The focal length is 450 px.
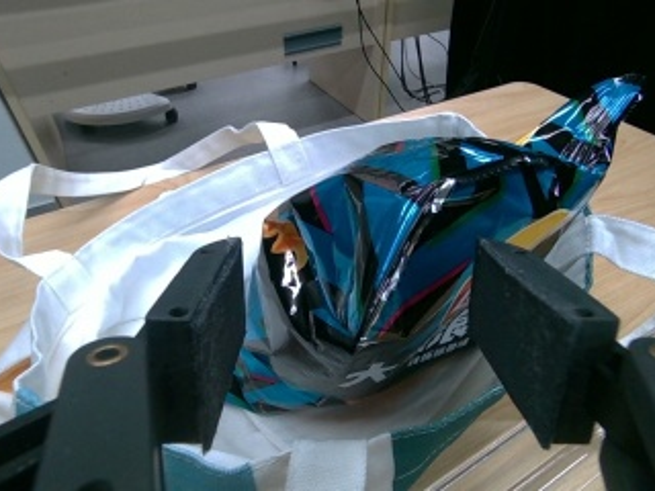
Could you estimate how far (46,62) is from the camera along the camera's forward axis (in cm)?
112.4

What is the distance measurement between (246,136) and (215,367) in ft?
1.067

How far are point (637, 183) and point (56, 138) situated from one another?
1.687m

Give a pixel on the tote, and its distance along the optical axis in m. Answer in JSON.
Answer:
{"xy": [144, 254], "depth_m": 0.290}

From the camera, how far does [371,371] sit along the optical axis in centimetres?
16.5

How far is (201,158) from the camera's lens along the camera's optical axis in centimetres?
45.2

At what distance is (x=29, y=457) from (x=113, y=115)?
1.844 m

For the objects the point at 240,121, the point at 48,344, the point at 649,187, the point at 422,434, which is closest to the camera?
the point at 422,434

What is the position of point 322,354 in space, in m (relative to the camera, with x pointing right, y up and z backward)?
(-0.002, -0.038, -0.156)

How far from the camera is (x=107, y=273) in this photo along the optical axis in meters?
0.271

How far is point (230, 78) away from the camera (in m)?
2.085

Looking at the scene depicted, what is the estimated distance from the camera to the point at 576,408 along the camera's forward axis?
0.073m

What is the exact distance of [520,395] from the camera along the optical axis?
85 mm

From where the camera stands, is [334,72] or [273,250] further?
[334,72]

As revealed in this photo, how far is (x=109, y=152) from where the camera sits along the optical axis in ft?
5.257

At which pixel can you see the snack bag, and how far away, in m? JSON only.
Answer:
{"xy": [398, 266], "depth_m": 0.127}

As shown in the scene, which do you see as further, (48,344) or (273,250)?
(48,344)

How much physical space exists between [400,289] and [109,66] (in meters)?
1.338

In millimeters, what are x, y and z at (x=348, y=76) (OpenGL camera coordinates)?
(82, 662, -1743)
